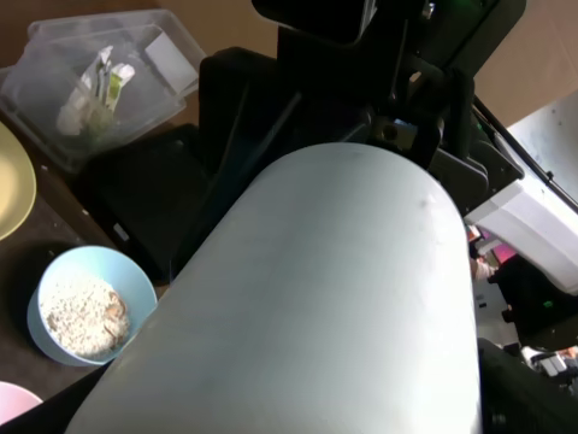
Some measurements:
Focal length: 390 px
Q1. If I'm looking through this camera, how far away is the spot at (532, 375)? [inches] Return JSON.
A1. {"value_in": 2.7}

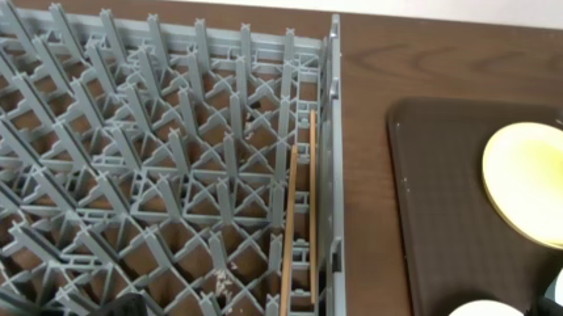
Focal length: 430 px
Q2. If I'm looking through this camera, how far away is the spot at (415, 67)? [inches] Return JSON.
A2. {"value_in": 24.5}

